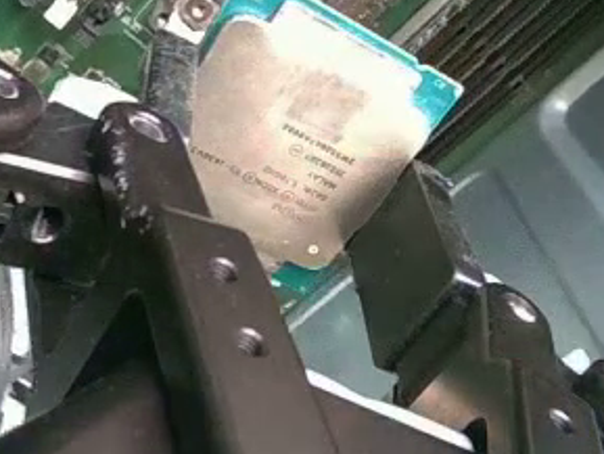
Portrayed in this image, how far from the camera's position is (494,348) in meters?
0.111

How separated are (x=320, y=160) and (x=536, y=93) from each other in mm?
178

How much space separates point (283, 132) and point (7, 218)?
5.7 centimetres

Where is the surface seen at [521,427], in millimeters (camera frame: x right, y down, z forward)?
(24, 22, 93)

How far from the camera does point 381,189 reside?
15.3 centimetres

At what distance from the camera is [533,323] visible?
123mm

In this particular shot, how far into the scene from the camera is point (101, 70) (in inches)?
10.99

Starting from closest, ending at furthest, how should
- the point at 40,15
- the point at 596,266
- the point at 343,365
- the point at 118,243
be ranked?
the point at 118,243 → the point at 596,266 → the point at 40,15 → the point at 343,365

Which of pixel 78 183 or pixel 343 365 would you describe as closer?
pixel 78 183

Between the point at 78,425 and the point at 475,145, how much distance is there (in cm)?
25.9

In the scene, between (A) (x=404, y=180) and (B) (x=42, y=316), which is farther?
(A) (x=404, y=180)

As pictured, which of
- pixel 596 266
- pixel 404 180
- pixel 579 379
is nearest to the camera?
pixel 579 379

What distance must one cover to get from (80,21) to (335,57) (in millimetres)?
144

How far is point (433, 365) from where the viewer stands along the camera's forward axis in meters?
0.122

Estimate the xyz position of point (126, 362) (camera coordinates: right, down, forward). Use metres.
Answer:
(-0.018, 0.014, 0.083)

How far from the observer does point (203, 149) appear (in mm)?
144

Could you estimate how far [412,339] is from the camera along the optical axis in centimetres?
13.1

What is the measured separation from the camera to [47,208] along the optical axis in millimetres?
104

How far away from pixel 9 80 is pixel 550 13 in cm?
22.6

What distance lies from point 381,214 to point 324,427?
8.1cm

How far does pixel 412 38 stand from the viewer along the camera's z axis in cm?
28.5

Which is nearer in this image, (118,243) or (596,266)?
(118,243)

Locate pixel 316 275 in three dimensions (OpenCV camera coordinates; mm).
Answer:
(3, 9, 163)
